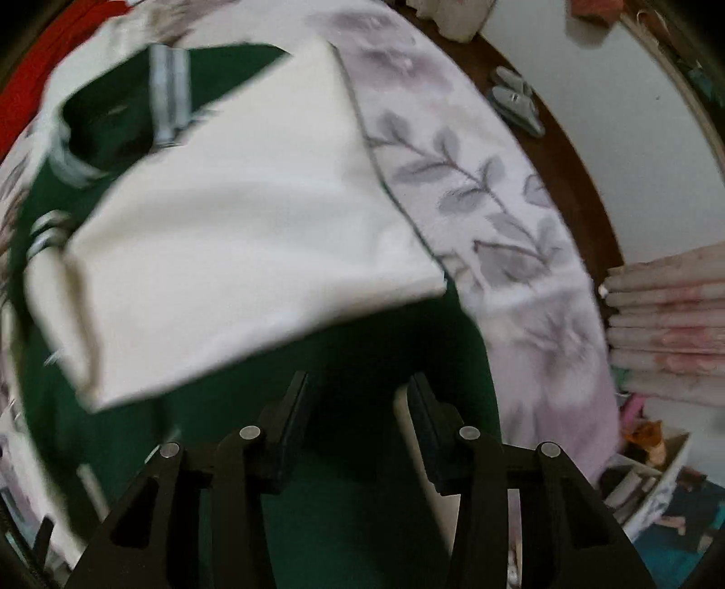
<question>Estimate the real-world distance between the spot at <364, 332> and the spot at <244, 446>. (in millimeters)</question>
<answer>roughly 89 millimetres</answer>
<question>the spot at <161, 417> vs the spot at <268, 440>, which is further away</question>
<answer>the spot at <161, 417></answer>
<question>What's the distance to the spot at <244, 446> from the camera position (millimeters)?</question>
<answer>roughly 73 millimetres</answer>
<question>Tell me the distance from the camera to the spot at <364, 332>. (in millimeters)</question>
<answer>roughly 148 millimetres</answer>
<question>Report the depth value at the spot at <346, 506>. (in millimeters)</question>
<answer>roughly 122 millimetres</answer>
